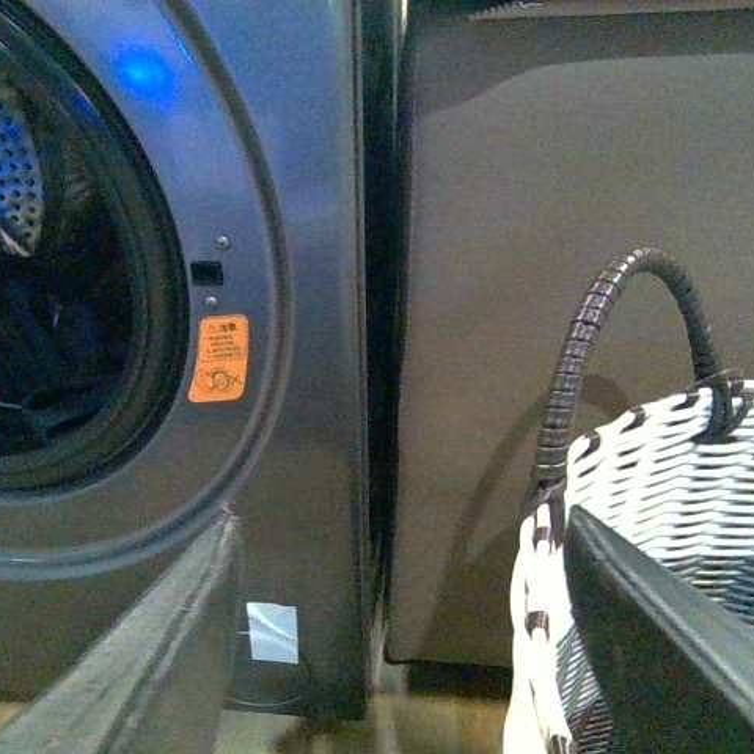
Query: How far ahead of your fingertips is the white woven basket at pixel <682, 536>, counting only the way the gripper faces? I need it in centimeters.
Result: It's 19.4 centimeters.
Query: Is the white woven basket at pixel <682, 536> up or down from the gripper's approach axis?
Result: The gripper should go down.
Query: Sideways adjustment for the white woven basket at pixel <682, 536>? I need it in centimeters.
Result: Just about 19.3 centimeters right.
